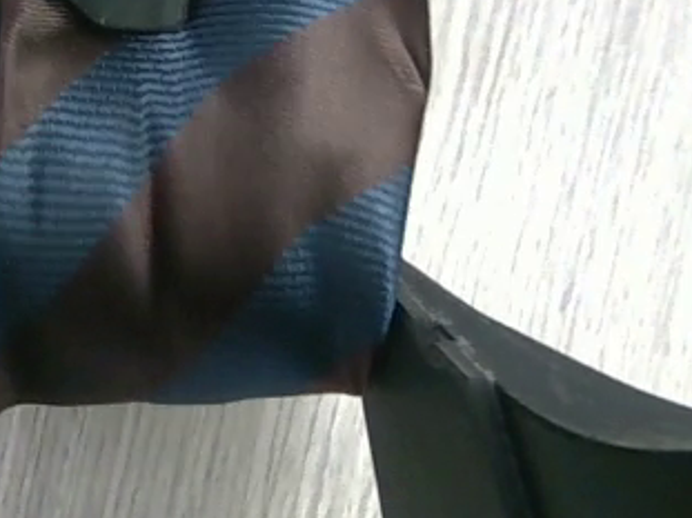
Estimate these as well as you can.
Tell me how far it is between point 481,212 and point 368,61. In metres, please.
~0.071 m

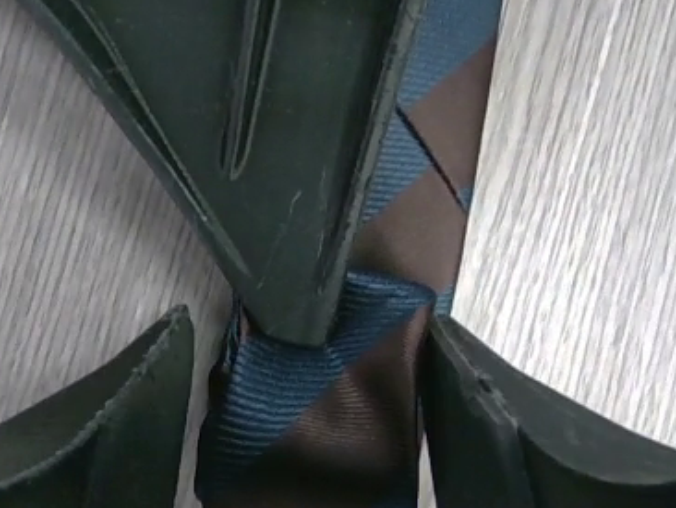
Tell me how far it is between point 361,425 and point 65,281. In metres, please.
~0.068 m

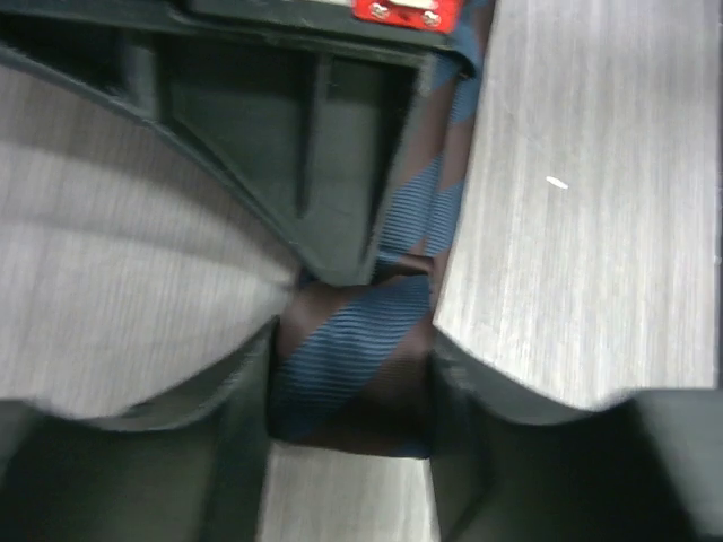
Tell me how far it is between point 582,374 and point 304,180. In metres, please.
~0.143 m

